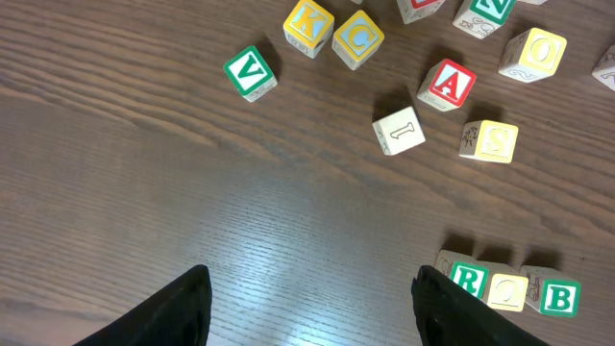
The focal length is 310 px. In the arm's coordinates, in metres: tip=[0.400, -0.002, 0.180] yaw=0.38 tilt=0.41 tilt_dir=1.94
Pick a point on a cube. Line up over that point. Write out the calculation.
Cube: at (530, 61)
Spot straight below the gripper: (308, 200)
Gap right in the picture: about 0.172 m
Gap up in the picture: about 0.114 m
Picture right, in the arm's axes = (cos(yaw), sin(yaw)) = (cos(0.38), sin(0.38)) = (0.929, 0.371)
Picture up, in the arm's axes = (-sin(yaw), cos(yaw)) = (-0.371, 0.929)
Move = gap right * picture right + gap up * picture up = 0.172 * (0.929, 0.371) + 0.114 * (-0.371, 0.929) = (0.117, 0.170) m
New position = tip + move = (0.400, -0.002) + (0.117, 0.170) = (0.517, 0.168) m
Distance to move = sqrt(0.117^2 + 0.170^2) = 0.206 m
Lined up to begin with (within 0.02 m)? 0.206 >= 0.02, so no
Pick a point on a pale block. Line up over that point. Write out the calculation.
Pale block: at (398, 130)
Spot straight below the gripper: (308, 200)
Gap right in the picture: about 0.071 m
Gap up in the picture: about 0.061 m
Picture right, in the arm's axes = (cos(yaw), sin(yaw)) = (cos(0.38), sin(0.38)) = (0.929, 0.371)
Picture up, in the arm's axes = (-sin(yaw), cos(yaw)) = (-0.371, 0.929)
Move = gap right * picture right + gap up * picture up = 0.071 * (0.929, 0.371) + 0.061 * (-0.371, 0.929) = (0.043, 0.083) m
New position = tip + move = (0.400, -0.002) + (0.043, 0.083) = (0.443, 0.081) m
Distance to move = sqrt(0.043^2 + 0.083^2) = 0.093 m
Lined up to begin with (within 0.02 m)? 0.093 >= 0.02, so no
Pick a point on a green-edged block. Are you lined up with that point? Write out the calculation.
Green-edged block: at (246, 68)
Spot straight below the gripper: (308, 200)
Gap right in the picture: about -0.049 m
Gap up in the picture: about 0.108 m
Picture right, in the arm's axes = (cos(yaw), sin(yaw)) = (cos(0.38), sin(0.38)) = (0.929, 0.371)
Picture up, in the arm's axes = (-sin(yaw), cos(yaw)) = (-0.371, 0.929)
Move = gap right * picture right + gap up * picture up = -0.049 * (0.929, 0.371) + 0.108 * (-0.371, 0.929) = (-0.086, 0.082) m
New position = tip + move = (0.400, -0.002) + (-0.086, 0.082) = (0.314, 0.080) m
Distance to move = sqrt((-0.086)^2 + 0.082^2) = 0.119 m
Lined up (within 0.02 m)? 0.119 >= 0.02, so no
